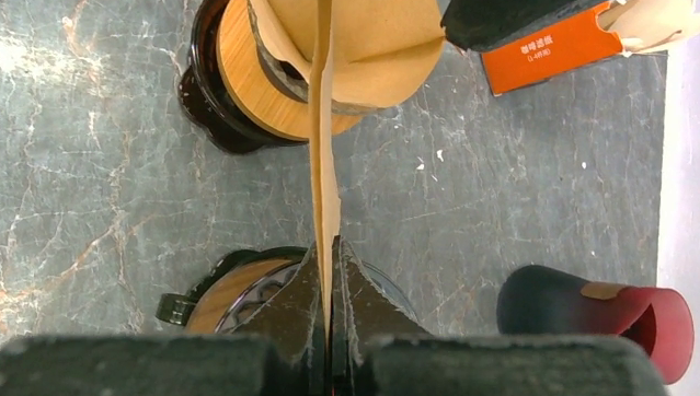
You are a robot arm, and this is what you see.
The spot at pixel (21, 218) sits 27.9 centimeters from the camera.
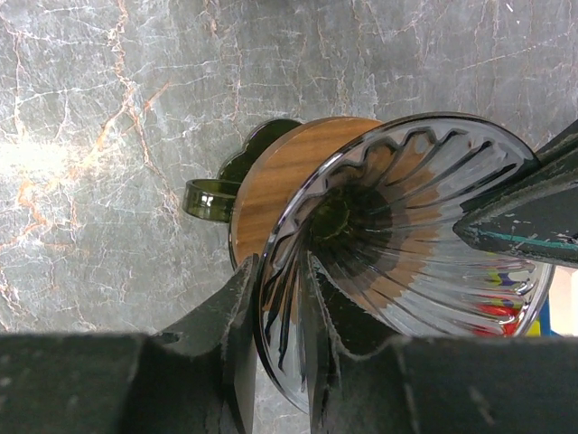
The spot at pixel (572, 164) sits 11.0 centimeters from the camera.
